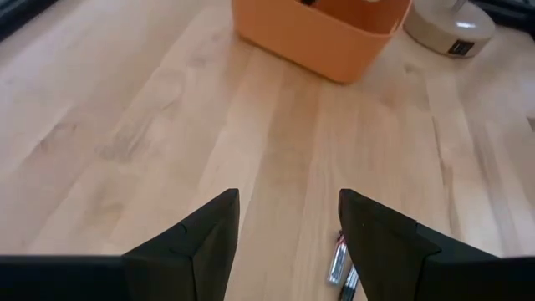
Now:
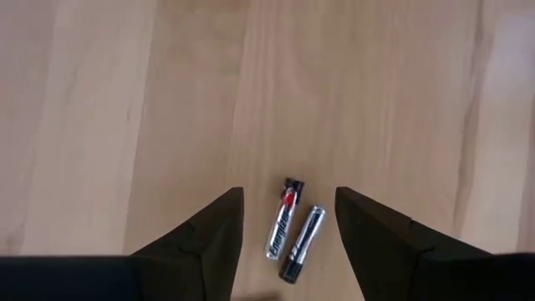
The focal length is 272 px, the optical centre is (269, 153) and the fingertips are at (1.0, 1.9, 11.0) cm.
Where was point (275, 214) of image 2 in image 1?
[333, 254]
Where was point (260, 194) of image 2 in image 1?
[322, 245]
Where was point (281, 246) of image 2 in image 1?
[339, 273]
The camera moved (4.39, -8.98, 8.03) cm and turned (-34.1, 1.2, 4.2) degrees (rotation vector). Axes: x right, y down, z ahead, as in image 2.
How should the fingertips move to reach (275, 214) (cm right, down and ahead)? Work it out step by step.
Same point in image 1: (333, 254)
Lens distortion: small
Without the rotation = (333, 254) rotated by (34.1, -1.2, -4.2) degrees = (326, 82)
Disparity in y = 82 - 214 = -132 px
Pixels from centre = 82 - 153 = -71 px
Depth = (focal length · move down - pixels from centre · move ahead) / disparity = (272 · (-8.98) - (-71) · 8.03) / (-132) = (-2442.56 - (-570.13)) / (-132) = -1872.43 / (-132) = 14.2 cm
Right of the camera = (x - centre x) · depth / focal length = (275 - 269) · 14.2 / 272 = 0.3 cm
Down from the camera = (y - centre y) · depth / focal length = (214 - 153) · 14.2 / 272 = 3.2 cm
From the fingertips = (right, down, depth) - fingertips = (0.3, 3.2, 14.2) - (1.0, 1.9, 11.0) = (-0.7, 1.3, 3.2) cm
Between the fingers? no
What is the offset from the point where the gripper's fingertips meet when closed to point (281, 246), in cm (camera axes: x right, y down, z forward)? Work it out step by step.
Same point in image 1: (339, 273)
Lens distortion: small
Without the rotation = (339, 273) rotated by (34.1, -1.2, -4.2) degrees = (331, 99)
Disparity in y = 99 - 246 = -147 px
Pixels from centre = 99 - 153 = -54 px
Depth = (focal length · move down - pixels from centre · move ahead) / disparity = (272 · (-8.98) - (-54) · 8.03) / (-147) = (-2442.56 - (-433.62)) / (-147) = -2008.94 / (-147) = 13.7 cm
Right of the camera = (x - centre x) · depth / focal length = (281 - 269) · 13.7 / 272 = 0.6 cm
Down from the camera = (y - centre y) · depth / focal length = (246 - 153) · 13.7 / 272 = 4.7 cm
From the fingertips = (right, down, depth) - fingertips = (0.6, 4.7, 13.7) - (1.0, 1.9, 11.0) = (-0.4, 2.8, 2.7) cm
Between the fingers? no
